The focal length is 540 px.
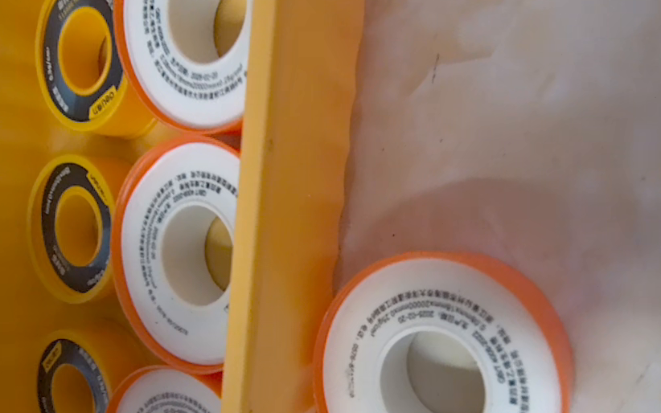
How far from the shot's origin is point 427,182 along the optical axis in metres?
0.170

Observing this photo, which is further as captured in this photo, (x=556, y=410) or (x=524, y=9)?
(x=524, y=9)

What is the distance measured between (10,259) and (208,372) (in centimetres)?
11.7

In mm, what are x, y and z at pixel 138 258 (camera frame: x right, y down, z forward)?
(-68, 19, 198)

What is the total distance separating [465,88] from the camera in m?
0.165

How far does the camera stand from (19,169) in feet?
0.801

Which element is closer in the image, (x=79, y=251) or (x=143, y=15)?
(x=143, y=15)

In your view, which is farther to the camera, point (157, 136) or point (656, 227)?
point (157, 136)

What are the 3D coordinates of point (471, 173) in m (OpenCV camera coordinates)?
(0.042, -0.008, 0.163)

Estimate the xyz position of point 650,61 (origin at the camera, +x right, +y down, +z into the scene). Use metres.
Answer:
(0.082, -0.033, 0.141)

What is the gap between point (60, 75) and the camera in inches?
9.01

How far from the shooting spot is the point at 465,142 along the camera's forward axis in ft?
0.539

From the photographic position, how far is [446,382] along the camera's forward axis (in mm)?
163

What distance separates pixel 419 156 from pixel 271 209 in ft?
0.190

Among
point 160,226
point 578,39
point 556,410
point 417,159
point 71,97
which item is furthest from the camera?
point 71,97

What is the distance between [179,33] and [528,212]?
12.5cm

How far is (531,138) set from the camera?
155 millimetres

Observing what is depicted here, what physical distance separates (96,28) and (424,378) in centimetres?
17.3

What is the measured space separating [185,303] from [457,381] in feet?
0.312

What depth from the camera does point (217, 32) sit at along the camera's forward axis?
0.204m

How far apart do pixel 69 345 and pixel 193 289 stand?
74mm

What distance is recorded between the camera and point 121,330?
235mm

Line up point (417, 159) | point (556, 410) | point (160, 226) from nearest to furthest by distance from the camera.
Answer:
1. point (556, 410)
2. point (417, 159)
3. point (160, 226)
